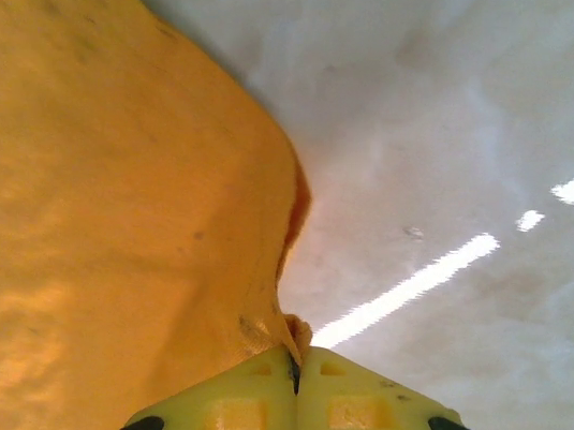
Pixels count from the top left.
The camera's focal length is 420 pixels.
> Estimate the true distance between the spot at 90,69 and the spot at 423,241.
5.0 inches
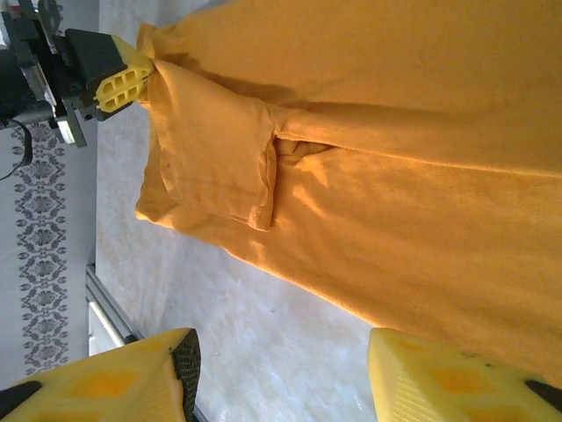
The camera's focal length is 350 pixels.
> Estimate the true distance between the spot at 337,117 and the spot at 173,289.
11.4 inches
